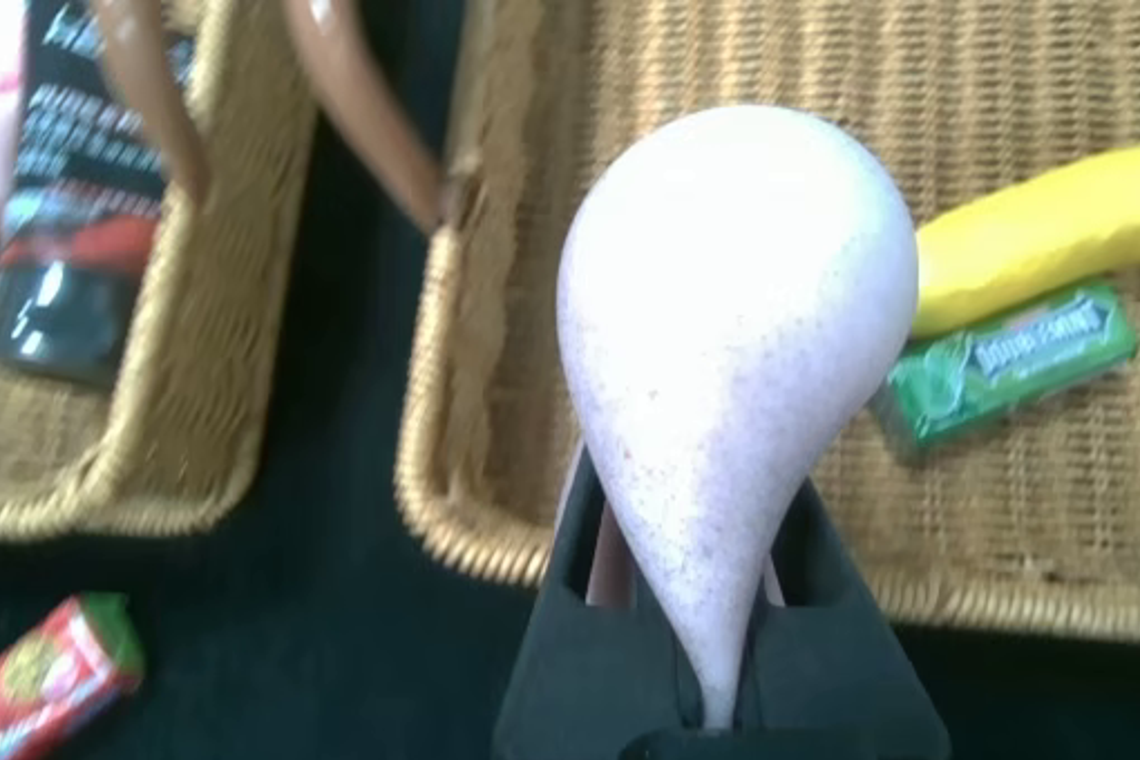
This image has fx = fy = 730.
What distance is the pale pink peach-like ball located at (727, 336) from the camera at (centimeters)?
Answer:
around 7.7cm
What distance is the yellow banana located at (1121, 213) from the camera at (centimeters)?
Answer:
around 22.2cm
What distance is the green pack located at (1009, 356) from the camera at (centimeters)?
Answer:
around 23.2cm
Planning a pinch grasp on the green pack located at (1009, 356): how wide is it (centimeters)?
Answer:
around 2.8cm
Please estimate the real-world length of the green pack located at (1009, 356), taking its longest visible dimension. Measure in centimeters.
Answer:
around 8.4cm
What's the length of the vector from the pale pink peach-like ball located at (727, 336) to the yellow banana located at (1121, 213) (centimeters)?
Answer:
around 21.1cm
